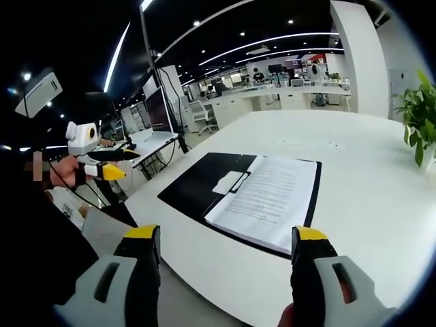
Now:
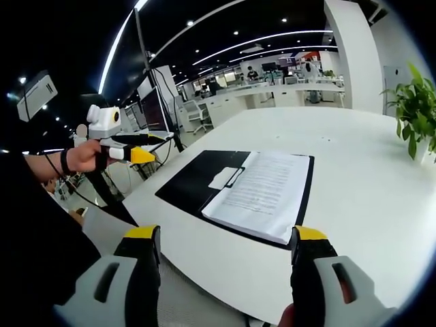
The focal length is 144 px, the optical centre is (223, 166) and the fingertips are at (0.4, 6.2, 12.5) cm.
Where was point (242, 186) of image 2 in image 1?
[247, 192]
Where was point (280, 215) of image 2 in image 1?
[285, 224]
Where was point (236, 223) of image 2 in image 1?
[239, 231]
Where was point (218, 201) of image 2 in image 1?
[221, 207]
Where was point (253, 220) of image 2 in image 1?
[257, 228]
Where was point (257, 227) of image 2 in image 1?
[262, 236]
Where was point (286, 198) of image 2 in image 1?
[292, 206]
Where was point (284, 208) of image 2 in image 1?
[289, 216]
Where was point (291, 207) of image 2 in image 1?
[297, 215]
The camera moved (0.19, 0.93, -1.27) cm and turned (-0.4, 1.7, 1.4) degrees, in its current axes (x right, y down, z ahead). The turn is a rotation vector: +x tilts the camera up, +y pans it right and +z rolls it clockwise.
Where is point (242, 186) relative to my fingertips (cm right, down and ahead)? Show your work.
In image 1: (247, 192)
Lens distortion: small
Corrected for the turn = (247, 192) rotated by (0.4, -1.7, -1.4) degrees = (243, 190)
Shift in y = 190 - 186 = 4 px, too small to triangulate
Estimated depth ~ 38.6 cm
Right of the camera ~ 5.3 cm
Down from the camera ~ 5.4 cm
Offset = (right, down, depth) - fingertips = (5.3, 5.4, 38.6) - (0.4, 6.2, 12.5) = (4.9, -0.8, 26.1) cm
If I closed now, would that point be between the fingertips? no
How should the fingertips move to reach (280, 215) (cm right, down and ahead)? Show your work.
In image 1: (285, 224)
Lens distortion: too large to triangulate
Estimated depth ~ 26.7 cm
Right of the camera ~ 11.6 cm
Down from the camera ~ 10.0 cm
Offset = (right, down, depth) - fingertips = (11.6, 10.0, 26.7) - (0.4, 6.2, 12.5) = (11.2, 3.8, 14.2) cm
If I closed now, would that point be between the fingertips? no
